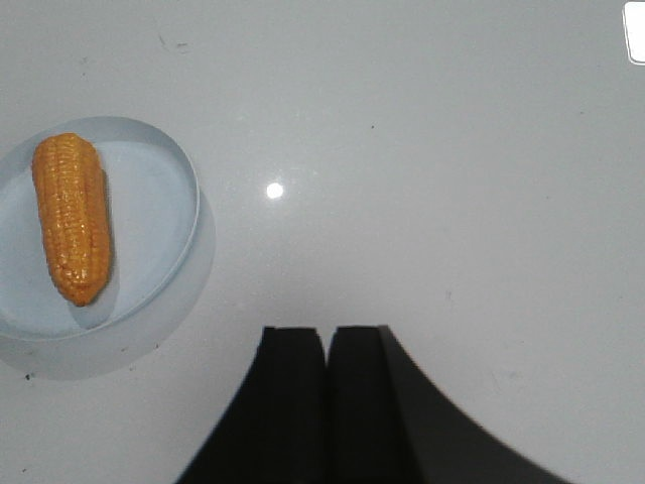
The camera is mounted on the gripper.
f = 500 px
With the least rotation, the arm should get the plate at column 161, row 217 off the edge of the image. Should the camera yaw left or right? Right.
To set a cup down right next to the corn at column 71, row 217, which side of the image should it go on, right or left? Left.
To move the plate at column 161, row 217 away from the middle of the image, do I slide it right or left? Left.
